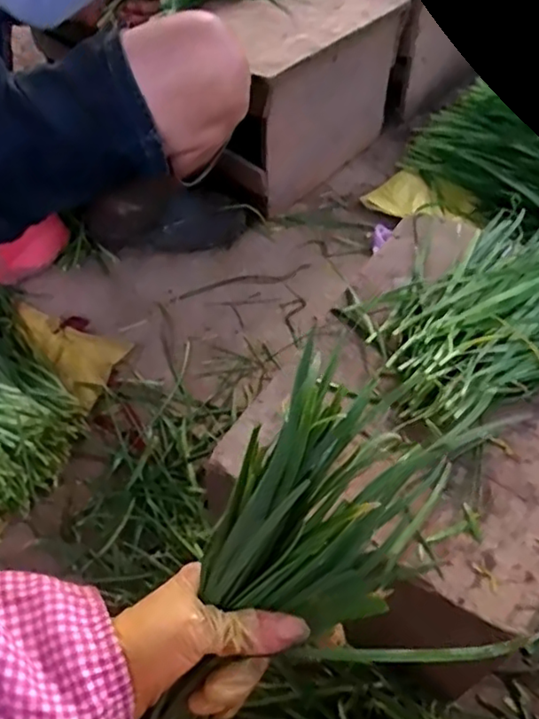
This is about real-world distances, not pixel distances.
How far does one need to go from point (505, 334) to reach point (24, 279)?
73.9 centimetres

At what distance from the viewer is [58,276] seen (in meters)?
1.011

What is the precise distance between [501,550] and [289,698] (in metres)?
0.257

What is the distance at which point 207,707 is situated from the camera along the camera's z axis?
1.051 ft

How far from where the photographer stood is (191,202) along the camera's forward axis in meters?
0.999

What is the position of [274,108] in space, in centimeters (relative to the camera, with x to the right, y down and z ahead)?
(0.7, -37.1, 95.1)

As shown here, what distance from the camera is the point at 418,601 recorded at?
47.5 cm

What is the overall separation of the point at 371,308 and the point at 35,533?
46.2 centimetres

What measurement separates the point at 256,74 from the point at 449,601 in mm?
747

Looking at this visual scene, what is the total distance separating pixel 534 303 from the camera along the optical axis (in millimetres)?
635

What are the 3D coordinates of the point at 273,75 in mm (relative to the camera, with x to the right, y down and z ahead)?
(5, -406, 922)

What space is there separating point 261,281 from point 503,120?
1.719 feet

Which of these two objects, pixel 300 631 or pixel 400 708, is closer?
pixel 300 631

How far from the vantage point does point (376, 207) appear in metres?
1.128

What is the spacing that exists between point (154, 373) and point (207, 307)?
0.468ft

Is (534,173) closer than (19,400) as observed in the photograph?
No

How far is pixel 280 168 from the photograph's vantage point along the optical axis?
1046mm

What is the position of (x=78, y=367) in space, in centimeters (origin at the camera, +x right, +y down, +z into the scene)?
(-26.6, 1.1, 86.9)

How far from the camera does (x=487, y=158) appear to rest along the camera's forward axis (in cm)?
108.7

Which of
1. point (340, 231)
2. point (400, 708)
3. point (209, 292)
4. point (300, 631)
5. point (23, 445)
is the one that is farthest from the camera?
point (340, 231)

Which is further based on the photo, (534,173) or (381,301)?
(534,173)

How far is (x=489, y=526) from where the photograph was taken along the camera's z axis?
51.6cm

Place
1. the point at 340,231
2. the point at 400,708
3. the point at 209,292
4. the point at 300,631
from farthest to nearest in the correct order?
the point at 340,231
the point at 209,292
the point at 400,708
the point at 300,631
